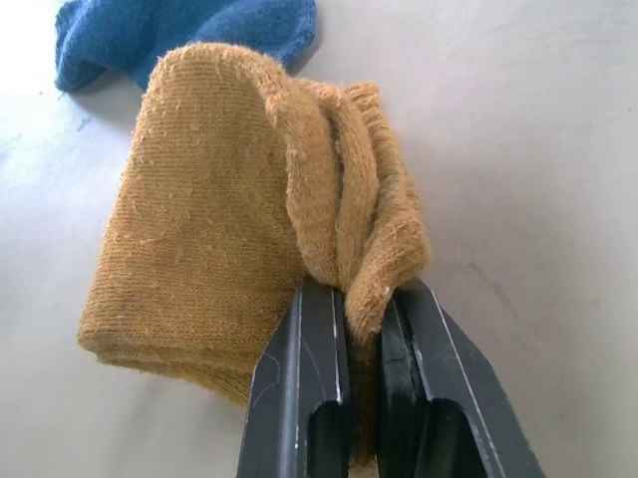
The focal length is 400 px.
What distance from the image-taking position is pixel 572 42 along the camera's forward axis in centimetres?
12.0

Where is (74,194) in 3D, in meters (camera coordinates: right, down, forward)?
(-0.099, -0.018, 0.162)

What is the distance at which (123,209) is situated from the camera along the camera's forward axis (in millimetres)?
96

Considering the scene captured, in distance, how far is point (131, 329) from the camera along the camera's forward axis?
0.089 metres

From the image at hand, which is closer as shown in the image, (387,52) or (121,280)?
(121,280)

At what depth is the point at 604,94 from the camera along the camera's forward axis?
0.362 ft

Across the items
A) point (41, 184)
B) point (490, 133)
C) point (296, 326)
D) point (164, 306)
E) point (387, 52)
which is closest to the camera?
point (296, 326)

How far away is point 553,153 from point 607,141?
13 millimetres

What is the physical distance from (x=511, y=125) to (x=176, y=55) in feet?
0.308

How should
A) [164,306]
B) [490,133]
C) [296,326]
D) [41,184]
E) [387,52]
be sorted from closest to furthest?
[296,326] → [164,306] → [490,133] → [387,52] → [41,184]

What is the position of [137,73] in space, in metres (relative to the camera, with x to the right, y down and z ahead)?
(-0.080, -0.076, 0.178)

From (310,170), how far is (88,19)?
6.32 inches

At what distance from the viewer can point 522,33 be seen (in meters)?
0.127

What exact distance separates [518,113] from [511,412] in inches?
3.65

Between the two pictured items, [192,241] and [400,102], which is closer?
[192,241]

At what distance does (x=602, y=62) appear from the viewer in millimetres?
115

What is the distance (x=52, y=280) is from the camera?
0.471ft

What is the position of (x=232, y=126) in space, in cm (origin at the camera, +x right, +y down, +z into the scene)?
(-1.9, -2.6, 9.2)

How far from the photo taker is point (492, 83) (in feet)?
0.403

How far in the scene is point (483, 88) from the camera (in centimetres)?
12.3

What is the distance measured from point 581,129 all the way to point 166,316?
0.120m

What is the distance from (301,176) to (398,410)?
0.045 metres

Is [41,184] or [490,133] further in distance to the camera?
[41,184]
